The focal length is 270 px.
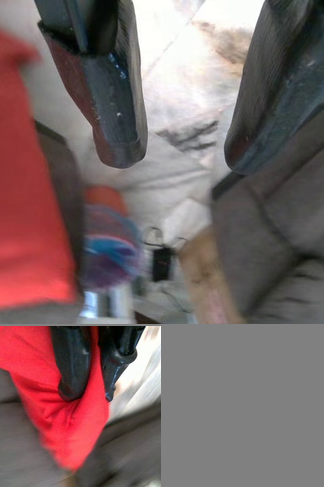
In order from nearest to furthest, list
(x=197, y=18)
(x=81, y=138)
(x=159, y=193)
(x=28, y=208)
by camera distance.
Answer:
1. (x=28, y=208)
2. (x=197, y=18)
3. (x=81, y=138)
4. (x=159, y=193)

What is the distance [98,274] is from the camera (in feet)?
2.855

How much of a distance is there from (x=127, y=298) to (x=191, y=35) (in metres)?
0.919

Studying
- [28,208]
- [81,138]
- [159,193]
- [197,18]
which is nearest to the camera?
[28,208]

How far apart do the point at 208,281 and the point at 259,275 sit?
289 mm

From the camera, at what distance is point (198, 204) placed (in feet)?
3.533

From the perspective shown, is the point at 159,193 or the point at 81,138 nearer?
the point at 81,138

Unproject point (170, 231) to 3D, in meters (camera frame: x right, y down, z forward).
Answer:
(0.036, 0.303, 1.146)

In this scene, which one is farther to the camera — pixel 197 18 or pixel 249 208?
pixel 249 208

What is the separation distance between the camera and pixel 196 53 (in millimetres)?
733

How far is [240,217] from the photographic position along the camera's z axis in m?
0.847

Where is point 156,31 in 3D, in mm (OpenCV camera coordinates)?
(-15, -336, 687)

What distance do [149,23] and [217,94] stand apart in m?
0.281

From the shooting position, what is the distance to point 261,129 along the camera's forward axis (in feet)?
0.227

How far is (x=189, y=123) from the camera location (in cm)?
85.8

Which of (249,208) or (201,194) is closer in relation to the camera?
(249,208)

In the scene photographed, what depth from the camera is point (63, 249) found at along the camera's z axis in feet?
1.160

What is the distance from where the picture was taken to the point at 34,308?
35.7cm

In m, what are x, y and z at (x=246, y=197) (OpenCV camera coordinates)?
(0.275, 0.116, 0.860)

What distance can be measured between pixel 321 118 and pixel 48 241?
32.83 inches

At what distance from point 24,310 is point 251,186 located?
2.346 ft

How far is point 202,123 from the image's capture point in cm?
86.4

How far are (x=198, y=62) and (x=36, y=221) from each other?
0.606 metres
